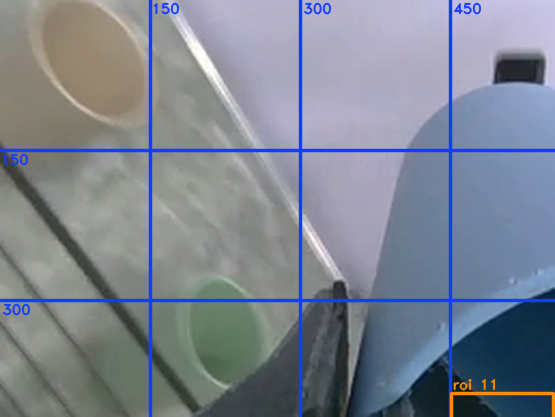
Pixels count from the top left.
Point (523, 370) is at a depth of 18 centimetres.
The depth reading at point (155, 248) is 70 centimetres.
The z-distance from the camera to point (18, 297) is 58 centimetres.
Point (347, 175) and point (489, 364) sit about 72 centimetres from each other.
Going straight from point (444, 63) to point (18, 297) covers 45 centimetres.
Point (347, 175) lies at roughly 90 centimetres from the camera.
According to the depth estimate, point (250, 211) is 82 centimetres from the camera.
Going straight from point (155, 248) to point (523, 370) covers 53 centimetres.
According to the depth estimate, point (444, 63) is 81 centimetres from the camera.
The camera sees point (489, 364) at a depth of 18 centimetres.
